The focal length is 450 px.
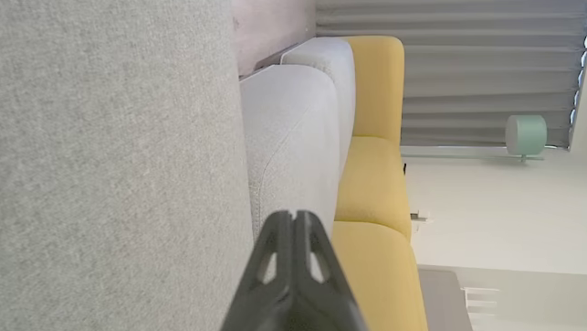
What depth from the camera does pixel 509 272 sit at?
6.289 ft

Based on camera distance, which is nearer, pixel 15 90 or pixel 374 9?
pixel 15 90

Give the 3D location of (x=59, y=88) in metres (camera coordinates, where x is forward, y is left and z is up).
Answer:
(0.161, 0.085, 0.028)

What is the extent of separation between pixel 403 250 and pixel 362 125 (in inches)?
53.50

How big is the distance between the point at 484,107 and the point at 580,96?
0.68 meters

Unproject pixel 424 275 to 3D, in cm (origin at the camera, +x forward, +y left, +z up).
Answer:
(193.4, -57.3, -48.2)

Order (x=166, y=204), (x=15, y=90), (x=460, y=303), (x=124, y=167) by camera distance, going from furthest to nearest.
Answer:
(x=460, y=303) > (x=166, y=204) > (x=124, y=167) > (x=15, y=90)

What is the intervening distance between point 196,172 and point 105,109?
10.2 cm

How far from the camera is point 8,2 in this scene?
0.14 meters

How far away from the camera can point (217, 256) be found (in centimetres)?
32.3

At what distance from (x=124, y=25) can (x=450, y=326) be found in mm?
1685

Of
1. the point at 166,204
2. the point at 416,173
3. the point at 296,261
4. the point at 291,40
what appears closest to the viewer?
the point at 296,261

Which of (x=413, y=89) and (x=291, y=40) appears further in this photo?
(x=413, y=89)

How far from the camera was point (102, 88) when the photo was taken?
0.19 metres

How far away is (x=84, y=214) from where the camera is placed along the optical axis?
0.17 m

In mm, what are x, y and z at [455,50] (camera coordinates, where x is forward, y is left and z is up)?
(3449, -1234, 871)

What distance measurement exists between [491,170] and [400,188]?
132.8cm

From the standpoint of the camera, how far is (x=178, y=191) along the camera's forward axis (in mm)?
259

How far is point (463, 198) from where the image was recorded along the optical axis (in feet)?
8.73

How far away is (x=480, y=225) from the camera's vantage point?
7.639 feet

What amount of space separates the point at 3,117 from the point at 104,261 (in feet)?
0.25

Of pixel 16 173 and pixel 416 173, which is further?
pixel 416 173

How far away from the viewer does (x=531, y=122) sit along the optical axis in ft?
10.03
